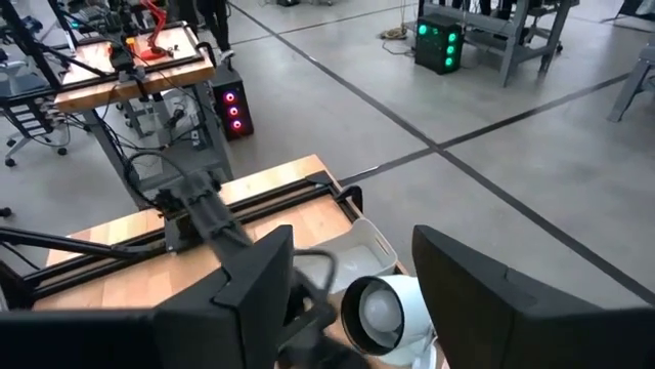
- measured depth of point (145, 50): 2.04 meters
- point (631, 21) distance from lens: 4.23 meters
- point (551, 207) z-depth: 1.95 meters
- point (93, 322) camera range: 0.03 meters
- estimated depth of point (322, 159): 2.52 meters
